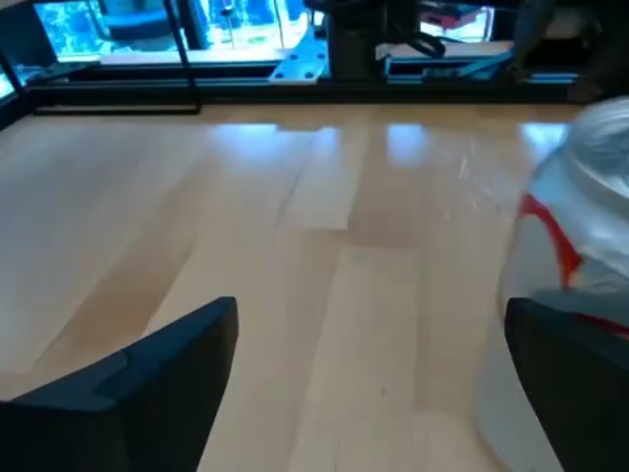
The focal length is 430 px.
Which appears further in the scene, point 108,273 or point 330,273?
point 108,273

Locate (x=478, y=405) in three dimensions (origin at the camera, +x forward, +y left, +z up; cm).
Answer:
(16.7, -6.6, -6.9)

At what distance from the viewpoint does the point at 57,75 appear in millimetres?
490

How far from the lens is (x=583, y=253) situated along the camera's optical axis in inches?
3.58

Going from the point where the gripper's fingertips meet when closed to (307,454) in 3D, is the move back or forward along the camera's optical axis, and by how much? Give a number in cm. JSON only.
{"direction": "forward", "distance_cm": 5.7}

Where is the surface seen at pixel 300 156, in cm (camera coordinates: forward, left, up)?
(34.3, 1.1, 6.4)

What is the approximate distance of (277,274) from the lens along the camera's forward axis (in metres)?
0.24

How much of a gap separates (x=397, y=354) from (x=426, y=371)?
0.01m

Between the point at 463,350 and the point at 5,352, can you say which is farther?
the point at 5,352

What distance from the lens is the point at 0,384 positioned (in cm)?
20.8

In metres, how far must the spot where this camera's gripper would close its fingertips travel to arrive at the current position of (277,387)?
0.10

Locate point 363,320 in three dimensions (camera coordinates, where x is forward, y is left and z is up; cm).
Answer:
(21.2, -2.5, -4.2)

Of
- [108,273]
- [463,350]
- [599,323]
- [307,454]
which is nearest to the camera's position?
[599,323]

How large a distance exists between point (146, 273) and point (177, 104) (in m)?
0.25

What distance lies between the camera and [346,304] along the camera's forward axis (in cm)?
22.2

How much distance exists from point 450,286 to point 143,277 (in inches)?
6.93

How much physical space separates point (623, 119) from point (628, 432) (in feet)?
0.25

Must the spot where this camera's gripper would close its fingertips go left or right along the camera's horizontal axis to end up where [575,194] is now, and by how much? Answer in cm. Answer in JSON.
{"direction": "right", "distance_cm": 4.7}

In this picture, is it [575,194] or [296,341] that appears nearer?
[575,194]

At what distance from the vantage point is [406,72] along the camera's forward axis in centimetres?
41.4

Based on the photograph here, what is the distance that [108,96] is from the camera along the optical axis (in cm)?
45.8

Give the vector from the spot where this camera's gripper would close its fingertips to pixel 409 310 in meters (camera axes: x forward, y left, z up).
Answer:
(0.105, -0.034, -0.017)

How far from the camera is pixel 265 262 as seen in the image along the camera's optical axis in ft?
0.83

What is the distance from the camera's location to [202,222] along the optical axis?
0.29 m

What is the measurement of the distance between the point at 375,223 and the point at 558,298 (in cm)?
17.2

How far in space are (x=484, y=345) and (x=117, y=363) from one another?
0.554 feet

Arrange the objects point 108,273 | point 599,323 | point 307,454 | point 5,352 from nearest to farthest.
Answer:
point 599,323
point 307,454
point 5,352
point 108,273
